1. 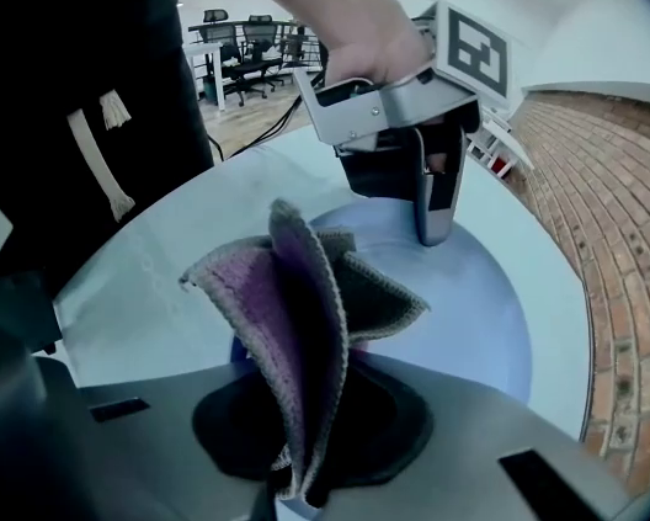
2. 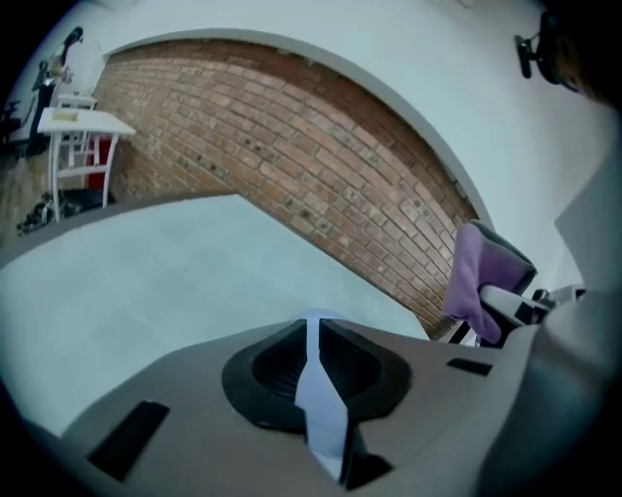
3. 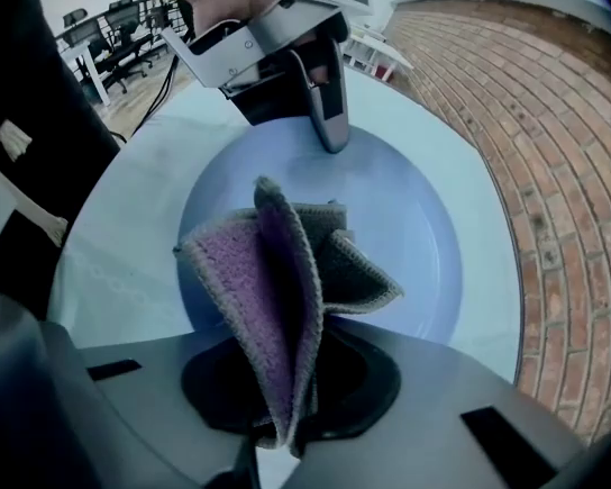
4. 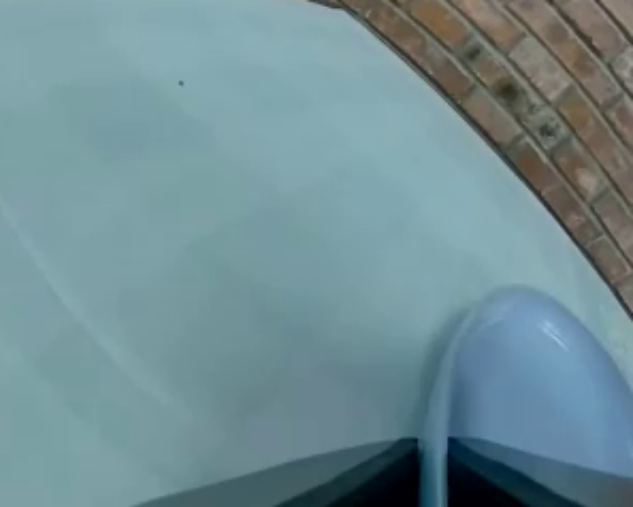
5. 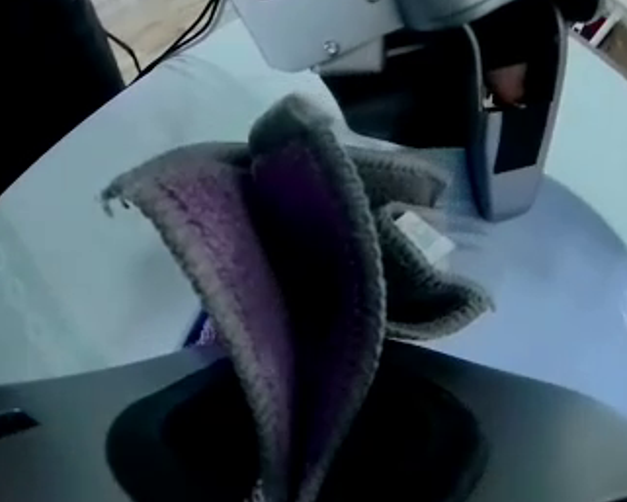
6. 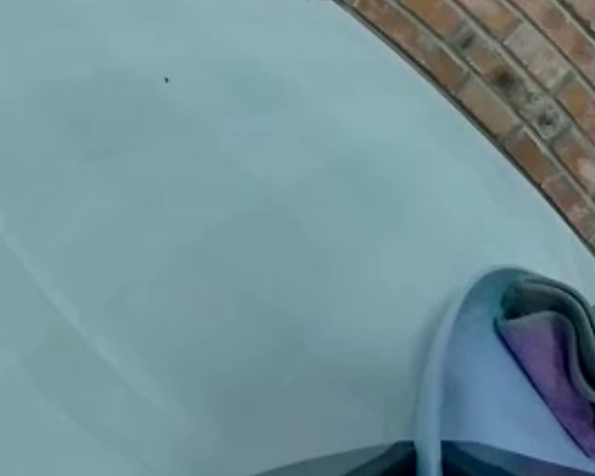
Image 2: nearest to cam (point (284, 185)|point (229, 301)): point (229, 301)
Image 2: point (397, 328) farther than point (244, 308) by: 0.270 meters
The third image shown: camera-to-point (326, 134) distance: 0.137 meters
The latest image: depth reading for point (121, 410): 0.083 meters
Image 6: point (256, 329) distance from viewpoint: 0.114 meters
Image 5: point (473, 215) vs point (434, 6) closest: point (434, 6)
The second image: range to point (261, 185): 0.598 meters
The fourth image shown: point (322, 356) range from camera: 0.115 meters
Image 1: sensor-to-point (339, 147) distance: 0.117 meters
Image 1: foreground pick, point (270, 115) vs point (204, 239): point (204, 239)
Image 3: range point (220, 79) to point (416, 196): 0.228 meters
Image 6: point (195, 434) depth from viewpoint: 0.086 meters
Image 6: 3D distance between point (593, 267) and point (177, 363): 0.574 meters
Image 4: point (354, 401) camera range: 0.111 meters
